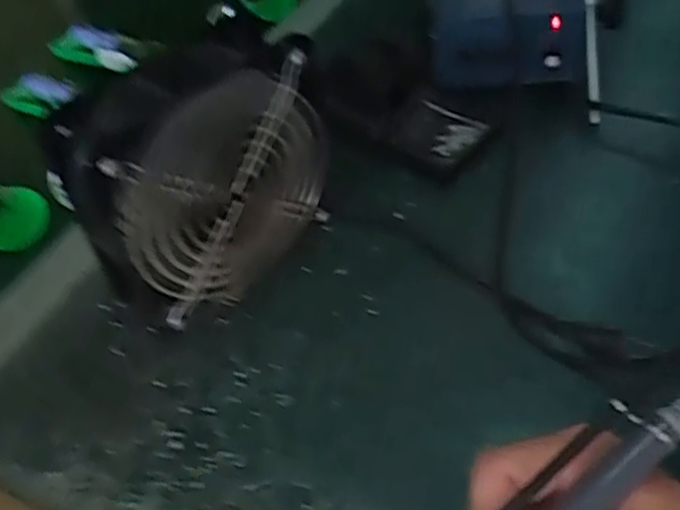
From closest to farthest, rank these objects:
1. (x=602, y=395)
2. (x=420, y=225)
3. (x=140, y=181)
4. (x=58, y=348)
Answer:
(x=140, y=181)
(x=602, y=395)
(x=58, y=348)
(x=420, y=225)

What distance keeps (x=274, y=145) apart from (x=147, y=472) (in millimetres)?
183

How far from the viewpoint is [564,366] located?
38.9cm

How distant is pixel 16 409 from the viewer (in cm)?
38.7

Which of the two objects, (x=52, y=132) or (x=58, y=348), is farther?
(x=58, y=348)

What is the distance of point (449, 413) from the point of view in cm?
38.3

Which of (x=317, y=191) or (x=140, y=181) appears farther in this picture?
(x=317, y=191)

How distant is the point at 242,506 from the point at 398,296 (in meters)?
0.151

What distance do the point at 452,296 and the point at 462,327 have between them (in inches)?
0.94

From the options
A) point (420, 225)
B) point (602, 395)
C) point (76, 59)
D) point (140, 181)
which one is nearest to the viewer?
point (140, 181)

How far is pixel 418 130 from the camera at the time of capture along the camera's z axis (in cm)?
47.0

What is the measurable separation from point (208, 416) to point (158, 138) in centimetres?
15.3

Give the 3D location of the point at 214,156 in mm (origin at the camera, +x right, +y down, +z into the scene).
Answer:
(-63, -49, 355)

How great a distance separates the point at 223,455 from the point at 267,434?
25 mm

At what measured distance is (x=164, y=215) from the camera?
0.357 m

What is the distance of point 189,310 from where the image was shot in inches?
16.00

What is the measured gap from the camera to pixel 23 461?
14.54 inches

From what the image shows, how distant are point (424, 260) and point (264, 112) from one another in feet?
0.469

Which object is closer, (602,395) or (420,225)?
(602,395)

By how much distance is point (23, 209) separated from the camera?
1.523 feet

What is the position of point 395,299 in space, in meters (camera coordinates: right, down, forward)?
(0.034, 0.027, 0.426)

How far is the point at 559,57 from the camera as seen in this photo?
16.60 inches

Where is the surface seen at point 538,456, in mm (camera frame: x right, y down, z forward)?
(71, 72, 252)
